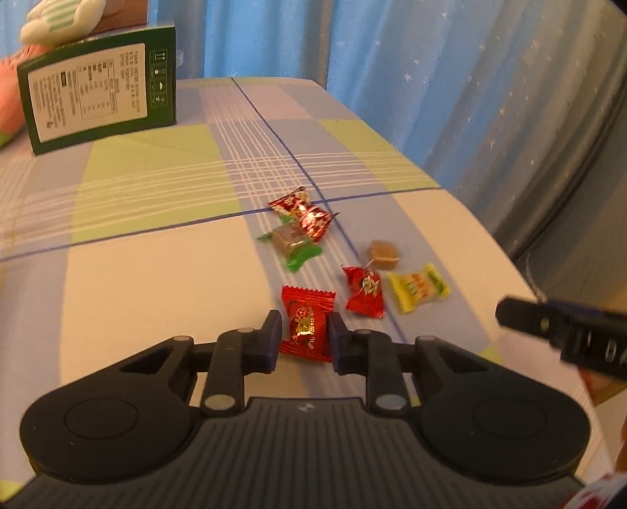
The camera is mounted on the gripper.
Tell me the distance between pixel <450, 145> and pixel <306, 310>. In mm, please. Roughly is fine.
826 millimeters

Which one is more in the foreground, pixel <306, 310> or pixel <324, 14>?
Pixel <306, 310>

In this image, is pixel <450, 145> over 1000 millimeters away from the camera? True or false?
False

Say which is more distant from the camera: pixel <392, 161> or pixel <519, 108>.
Pixel <519, 108>

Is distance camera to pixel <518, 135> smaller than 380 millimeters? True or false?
False

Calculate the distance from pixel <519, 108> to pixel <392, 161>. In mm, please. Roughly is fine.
680 millimeters

